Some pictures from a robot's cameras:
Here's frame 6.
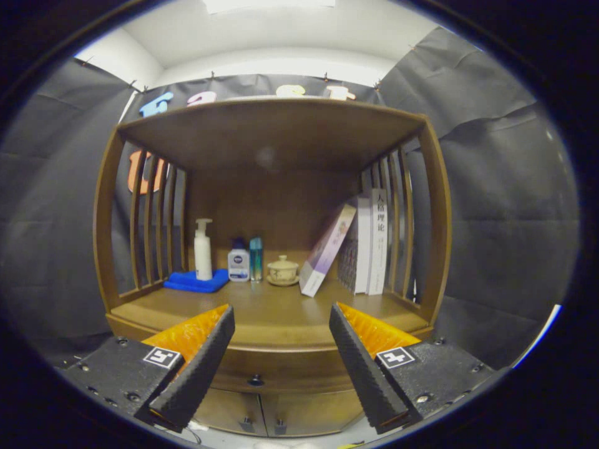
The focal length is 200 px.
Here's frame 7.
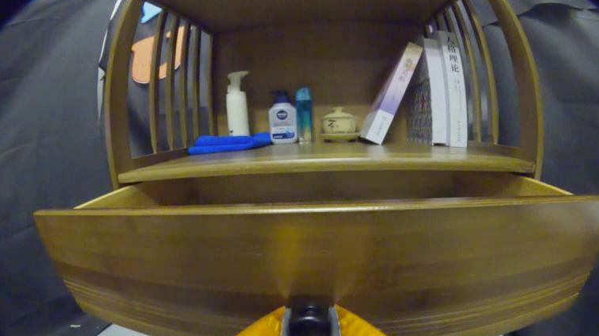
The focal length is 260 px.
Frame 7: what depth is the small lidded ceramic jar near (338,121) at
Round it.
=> About 49 centimetres
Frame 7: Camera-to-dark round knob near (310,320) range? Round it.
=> About 11 centimetres
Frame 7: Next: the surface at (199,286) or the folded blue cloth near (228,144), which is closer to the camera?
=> The surface at (199,286)
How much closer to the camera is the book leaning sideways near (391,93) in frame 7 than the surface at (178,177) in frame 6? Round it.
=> 10 centimetres
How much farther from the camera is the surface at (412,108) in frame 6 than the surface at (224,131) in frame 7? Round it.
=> 15 centimetres
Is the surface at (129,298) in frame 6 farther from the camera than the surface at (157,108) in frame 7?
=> No
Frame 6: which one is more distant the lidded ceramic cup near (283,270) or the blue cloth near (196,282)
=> The lidded ceramic cup
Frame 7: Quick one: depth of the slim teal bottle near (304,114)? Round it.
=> About 54 centimetres
